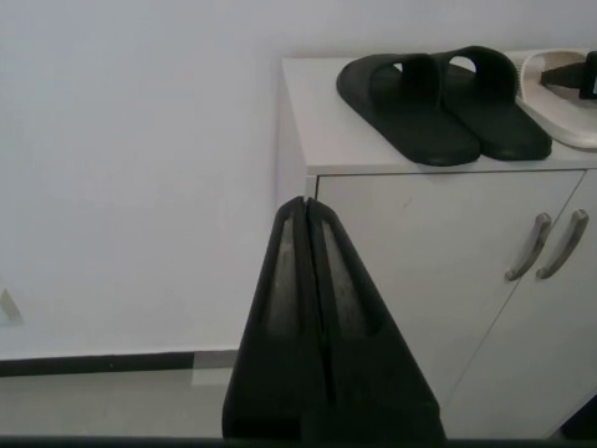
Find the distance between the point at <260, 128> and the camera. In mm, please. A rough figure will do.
about 548 mm
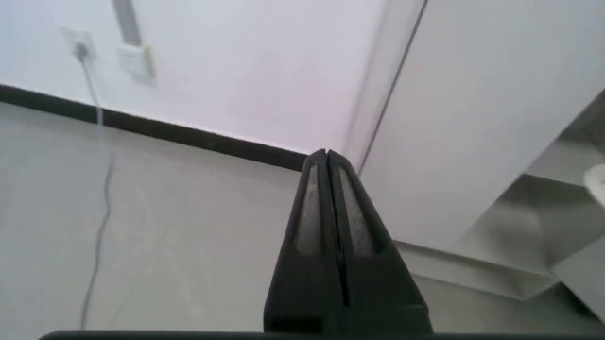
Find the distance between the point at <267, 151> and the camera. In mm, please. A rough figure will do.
about 794 mm
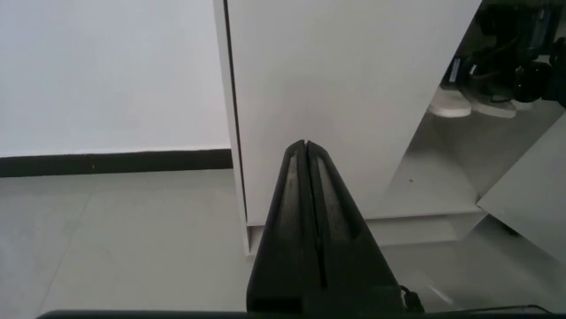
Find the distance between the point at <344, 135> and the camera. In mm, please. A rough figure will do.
about 334 mm
